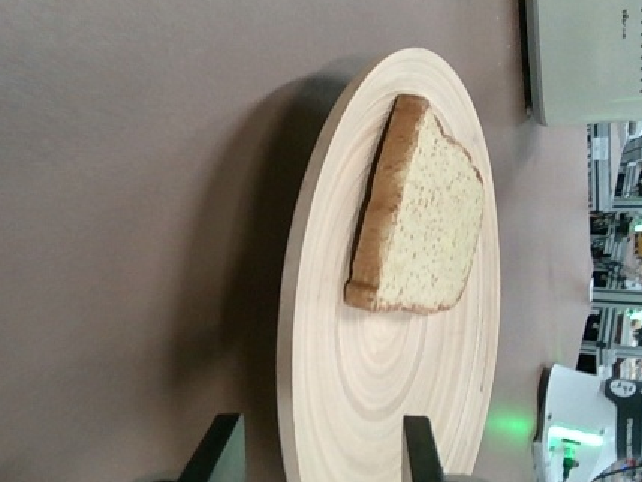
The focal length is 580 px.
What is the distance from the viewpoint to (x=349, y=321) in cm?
31.8

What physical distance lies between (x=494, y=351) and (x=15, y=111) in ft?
1.264

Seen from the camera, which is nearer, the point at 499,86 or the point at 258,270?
the point at 258,270

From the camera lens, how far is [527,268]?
796 millimetres

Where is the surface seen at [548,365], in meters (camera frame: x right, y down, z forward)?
(0.391, 0.215, 0.970)

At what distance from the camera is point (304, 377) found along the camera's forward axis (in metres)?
0.251

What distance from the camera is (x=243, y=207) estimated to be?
0.261m

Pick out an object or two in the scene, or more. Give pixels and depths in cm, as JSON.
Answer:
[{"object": "toast", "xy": [422, 220], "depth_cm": 33.6}, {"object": "plate", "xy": [385, 407], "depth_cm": 35.3}]

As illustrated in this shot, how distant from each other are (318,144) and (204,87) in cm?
5.2

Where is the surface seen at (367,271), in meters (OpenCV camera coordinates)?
(0.024, 0.016, 0.302)

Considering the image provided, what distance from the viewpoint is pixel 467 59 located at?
542mm

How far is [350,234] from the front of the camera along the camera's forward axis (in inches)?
12.11

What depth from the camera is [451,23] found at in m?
0.497

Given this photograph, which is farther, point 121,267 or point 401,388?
point 401,388

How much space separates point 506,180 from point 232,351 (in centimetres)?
51.4

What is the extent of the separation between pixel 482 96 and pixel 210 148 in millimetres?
417

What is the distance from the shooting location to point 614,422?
84.3 centimetres
